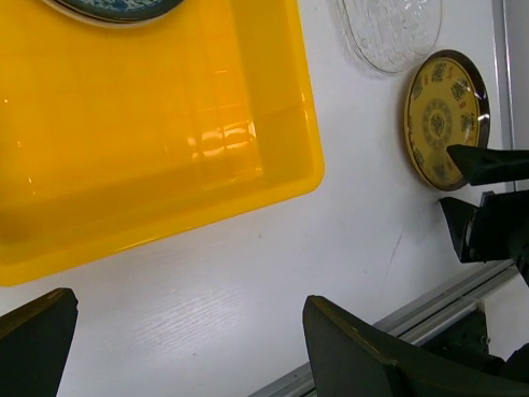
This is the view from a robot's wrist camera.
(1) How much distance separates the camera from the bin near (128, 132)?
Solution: approximately 0.31 metres
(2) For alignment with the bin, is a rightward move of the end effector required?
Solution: no
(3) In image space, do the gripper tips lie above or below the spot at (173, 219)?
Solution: below
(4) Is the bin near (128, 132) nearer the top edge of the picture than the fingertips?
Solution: yes
